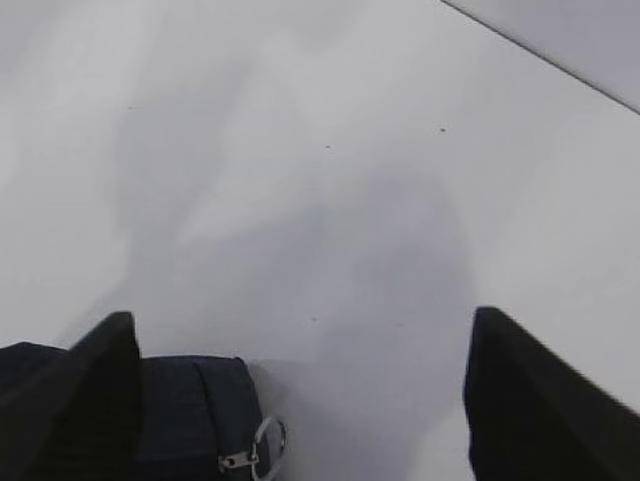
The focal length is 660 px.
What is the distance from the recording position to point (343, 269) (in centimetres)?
35.4

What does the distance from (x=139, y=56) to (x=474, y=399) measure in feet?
1.350

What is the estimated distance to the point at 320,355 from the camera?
0.342m

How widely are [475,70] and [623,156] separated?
0.091 metres

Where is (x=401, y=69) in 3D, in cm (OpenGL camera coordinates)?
(4.7, 10.1, -38.3)

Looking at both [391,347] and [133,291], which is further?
[133,291]

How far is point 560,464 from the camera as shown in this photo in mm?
84

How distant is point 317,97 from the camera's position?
39.7cm

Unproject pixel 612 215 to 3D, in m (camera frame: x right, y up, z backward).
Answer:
(0.138, 0.012, -0.316)

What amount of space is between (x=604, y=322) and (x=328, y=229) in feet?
0.474

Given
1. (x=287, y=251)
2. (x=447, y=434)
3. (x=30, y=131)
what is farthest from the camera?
(x=30, y=131)

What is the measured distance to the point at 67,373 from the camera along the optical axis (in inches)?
3.67

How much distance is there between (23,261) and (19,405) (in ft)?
1.247

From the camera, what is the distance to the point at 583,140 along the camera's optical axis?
0.333 meters

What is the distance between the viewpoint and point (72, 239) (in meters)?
0.424

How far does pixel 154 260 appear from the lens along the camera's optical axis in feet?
1.305

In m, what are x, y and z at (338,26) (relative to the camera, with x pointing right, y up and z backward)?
(0.011, 0.135, -0.410)

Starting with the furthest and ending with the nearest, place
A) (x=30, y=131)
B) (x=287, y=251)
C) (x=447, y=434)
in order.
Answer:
(x=30, y=131) → (x=287, y=251) → (x=447, y=434)

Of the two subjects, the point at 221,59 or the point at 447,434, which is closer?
the point at 447,434

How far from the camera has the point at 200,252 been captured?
0.389 meters

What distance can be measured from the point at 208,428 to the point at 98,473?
0.203m

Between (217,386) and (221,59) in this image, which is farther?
(221,59)

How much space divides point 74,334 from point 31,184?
12.2cm
